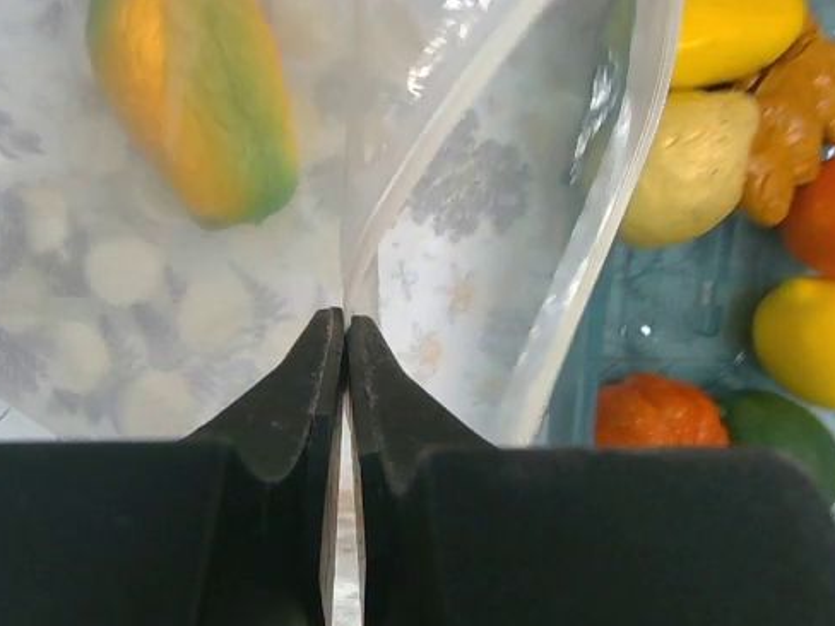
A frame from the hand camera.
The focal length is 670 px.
Say which is more distant from the camera: the yellow mango at (x=746, y=4) or the orange-green fruit at (x=180, y=36).
(A) the yellow mango
(B) the orange-green fruit
(A)

The pumpkin at (x=647, y=409) is how far from the yellow mango at (x=746, y=4)?
(A) 20.2 cm
(B) 42.0 cm
(A)

The pale yellow fruit at (x=690, y=187): how long?
(A) 29.3 cm
(B) 7.6 cm
(C) 57.5 cm
(D) 14.9 cm
(B)

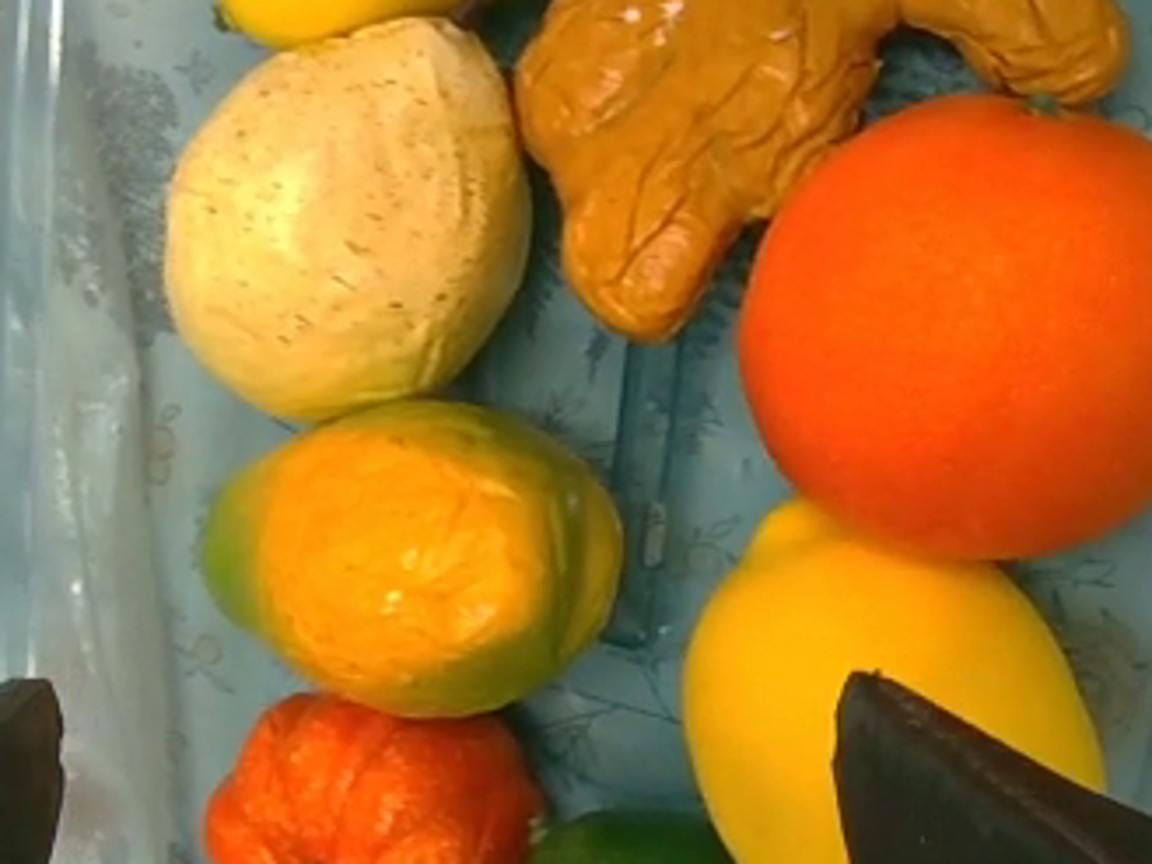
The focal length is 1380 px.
The pale yellow fruit at (x=344, y=215) is how far from the pumpkin at (x=369, y=830)?
(A) 12.5 cm
(B) 6.4 cm
(A)

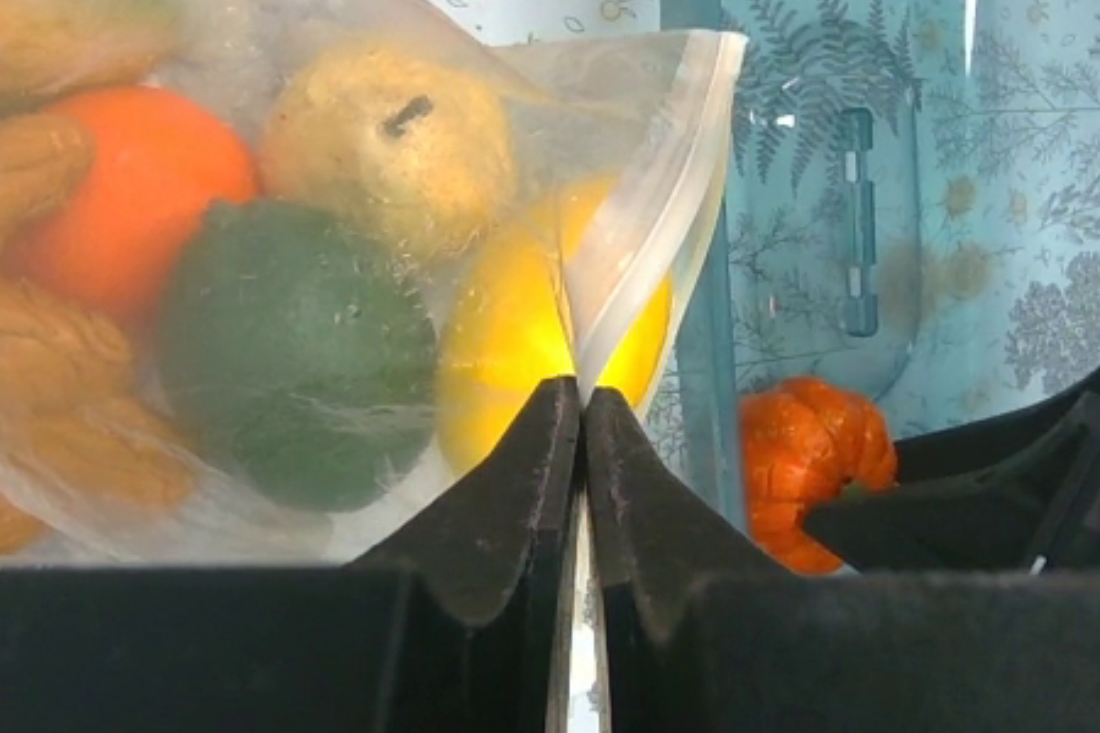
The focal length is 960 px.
The orange pumpkin at (x=812, y=438) is how far from the yellow food at (x=382, y=135)?
(A) 13.4 cm
(B) 35.8 cm
(C) 21.9 cm
(D) 58.6 cm
(C)

